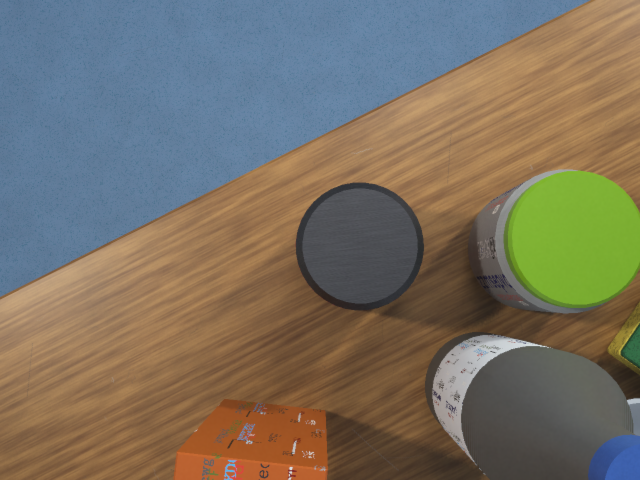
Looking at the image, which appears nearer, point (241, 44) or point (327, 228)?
point (327, 228)

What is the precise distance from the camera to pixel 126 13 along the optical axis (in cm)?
146.1

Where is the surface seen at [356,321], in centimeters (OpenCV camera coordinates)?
(2.6, 5.7, 58.5)

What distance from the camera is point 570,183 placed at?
473mm

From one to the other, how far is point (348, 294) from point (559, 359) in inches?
5.15

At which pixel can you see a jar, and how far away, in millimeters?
(557, 243), 471 millimeters

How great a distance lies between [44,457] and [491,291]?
328 mm

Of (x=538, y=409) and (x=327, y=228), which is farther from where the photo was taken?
(x=327, y=228)

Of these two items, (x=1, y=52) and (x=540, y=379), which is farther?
(x=1, y=52)

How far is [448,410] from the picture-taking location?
1.558ft

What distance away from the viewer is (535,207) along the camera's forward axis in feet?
1.55

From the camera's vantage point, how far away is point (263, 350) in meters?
0.58

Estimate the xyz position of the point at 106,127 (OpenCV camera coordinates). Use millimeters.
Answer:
(-370, -195, 1448)

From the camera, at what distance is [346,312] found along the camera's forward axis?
0.58 metres

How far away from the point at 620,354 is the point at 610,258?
0.12 metres

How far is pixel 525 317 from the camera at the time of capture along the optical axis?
0.58m

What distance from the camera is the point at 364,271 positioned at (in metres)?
0.48

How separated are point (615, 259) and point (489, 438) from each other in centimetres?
14.7
